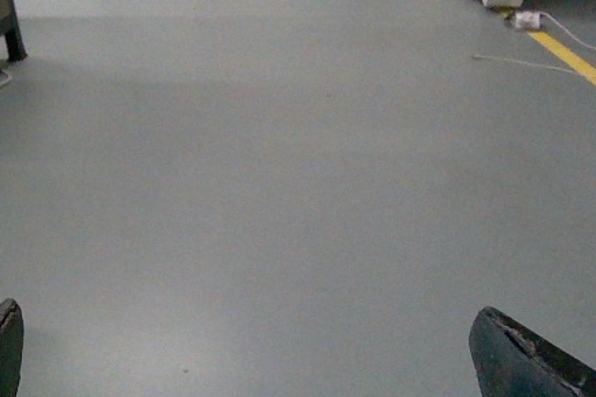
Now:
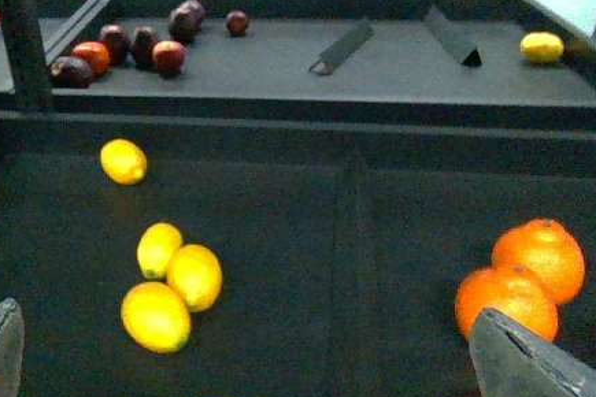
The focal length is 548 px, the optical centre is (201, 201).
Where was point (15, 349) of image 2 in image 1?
on the gripper
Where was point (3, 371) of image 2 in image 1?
on the gripper
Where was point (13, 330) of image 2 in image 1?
on the gripper
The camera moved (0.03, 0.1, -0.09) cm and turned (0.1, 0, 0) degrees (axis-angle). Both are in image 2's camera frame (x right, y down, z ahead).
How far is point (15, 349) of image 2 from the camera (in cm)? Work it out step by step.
Match in image 1: it moves with the camera, so can't triangulate
Depth by eye ≈ 9.5 cm
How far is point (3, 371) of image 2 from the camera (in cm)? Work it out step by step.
Match in image 1: it moves with the camera, so can't triangulate
Depth by eye ≈ 8.9 cm
